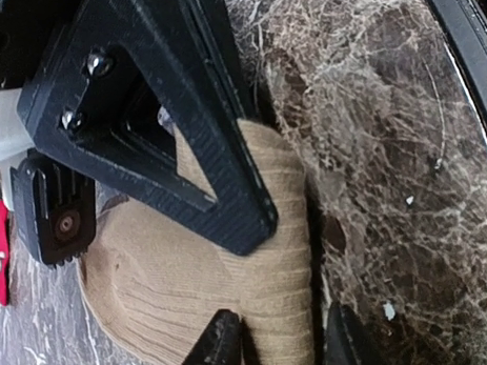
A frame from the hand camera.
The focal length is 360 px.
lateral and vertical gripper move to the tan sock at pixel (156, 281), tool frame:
Left: 5.6 cm and down: 3.8 cm.
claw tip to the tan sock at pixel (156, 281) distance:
8.2 cm.
